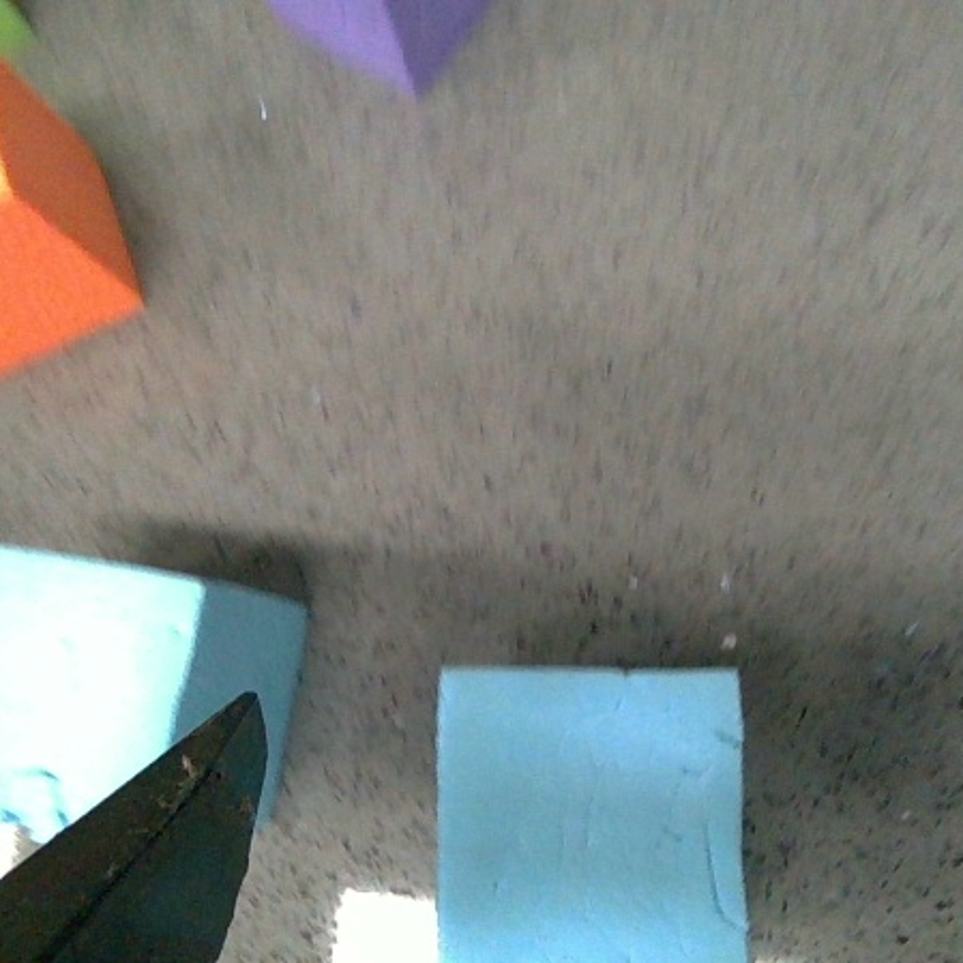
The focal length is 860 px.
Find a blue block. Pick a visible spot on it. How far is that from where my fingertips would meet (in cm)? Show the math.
Where the fingertips would meet: at (595, 717), depth ≈ 10.0 cm
Blue block: at (586, 781), depth ≈ 15.2 cm
Forward = object depth - fingertip depth = 15.2 - 10.0 = 5.2 cm
Right of the fingertips ≈ 0.2 cm
Down from the fingertips ≈ 2.3 cm
Total distance = √(forward² + right² + down²) = √(5.2² + 0.2² + 2.3²) = 5.7 cm
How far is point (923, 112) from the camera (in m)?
0.240
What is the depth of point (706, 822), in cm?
14.9
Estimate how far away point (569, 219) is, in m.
0.247
